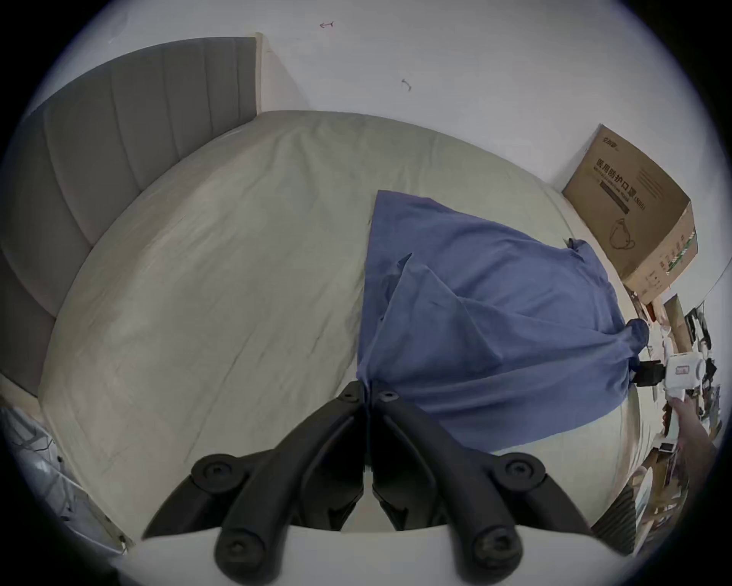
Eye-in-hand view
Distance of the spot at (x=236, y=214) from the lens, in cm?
24.3 cm
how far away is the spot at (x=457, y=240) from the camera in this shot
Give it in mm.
260 mm
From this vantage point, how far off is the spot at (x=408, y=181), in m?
0.348 m
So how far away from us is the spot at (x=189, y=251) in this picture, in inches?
7.9 in
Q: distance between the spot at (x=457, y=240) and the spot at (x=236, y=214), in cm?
29.3 cm
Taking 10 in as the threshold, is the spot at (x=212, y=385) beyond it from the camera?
no
